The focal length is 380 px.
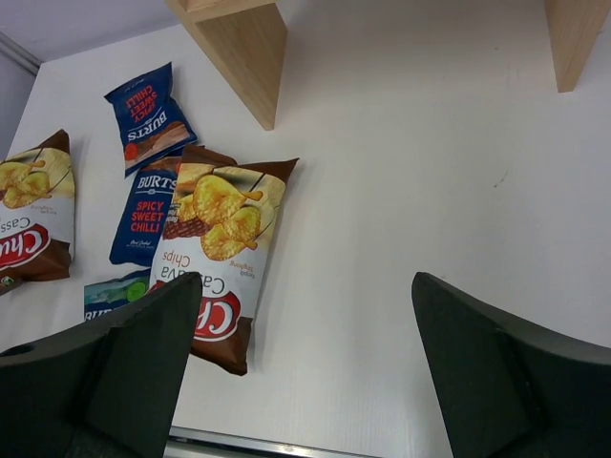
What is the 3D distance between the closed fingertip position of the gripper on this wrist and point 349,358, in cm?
29.9

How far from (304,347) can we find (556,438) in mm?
389

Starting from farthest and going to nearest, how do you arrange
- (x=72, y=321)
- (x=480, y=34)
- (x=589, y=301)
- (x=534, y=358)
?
(x=72, y=321)
(x=480, y=34)
(x=589, y=301)
(x=534, y=358)

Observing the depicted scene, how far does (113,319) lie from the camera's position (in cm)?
9.7

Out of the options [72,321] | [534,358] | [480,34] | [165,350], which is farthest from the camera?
[72,321]

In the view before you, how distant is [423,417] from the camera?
376mm

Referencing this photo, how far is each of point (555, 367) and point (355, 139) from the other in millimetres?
471

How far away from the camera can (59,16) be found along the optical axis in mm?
748

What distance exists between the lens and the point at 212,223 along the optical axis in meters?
0.45

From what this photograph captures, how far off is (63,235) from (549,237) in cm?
69.3

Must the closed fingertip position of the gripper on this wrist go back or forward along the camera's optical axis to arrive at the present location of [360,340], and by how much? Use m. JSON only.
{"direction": "forward", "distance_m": 0.272}

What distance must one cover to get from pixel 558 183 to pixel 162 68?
0.63 metres

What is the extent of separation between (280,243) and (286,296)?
71 millimetres

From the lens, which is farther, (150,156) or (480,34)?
(150,156)

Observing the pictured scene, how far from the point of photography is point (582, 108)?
0.42m

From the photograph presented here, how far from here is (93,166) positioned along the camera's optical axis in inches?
26.69

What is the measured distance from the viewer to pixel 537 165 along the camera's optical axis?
420 mm

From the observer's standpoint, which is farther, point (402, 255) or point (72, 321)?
point (72, 321)

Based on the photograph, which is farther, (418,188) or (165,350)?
(418,188)

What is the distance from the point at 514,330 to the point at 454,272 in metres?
0.34

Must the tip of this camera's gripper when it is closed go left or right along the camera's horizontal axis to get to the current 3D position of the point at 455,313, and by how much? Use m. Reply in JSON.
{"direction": "right", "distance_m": 0.044}

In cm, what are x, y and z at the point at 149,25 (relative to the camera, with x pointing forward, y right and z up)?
(75.1, -32.5, 42.2)

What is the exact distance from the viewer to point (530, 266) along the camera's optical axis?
1.275 ft

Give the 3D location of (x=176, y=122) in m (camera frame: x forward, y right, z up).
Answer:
(0.603, -0.216, 0.179)

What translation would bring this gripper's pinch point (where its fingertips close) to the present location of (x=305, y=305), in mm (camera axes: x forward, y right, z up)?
(307, -3, -69)

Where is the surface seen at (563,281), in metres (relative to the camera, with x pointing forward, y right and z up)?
(0.374, 0.257, -0.049)

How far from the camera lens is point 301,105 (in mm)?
561
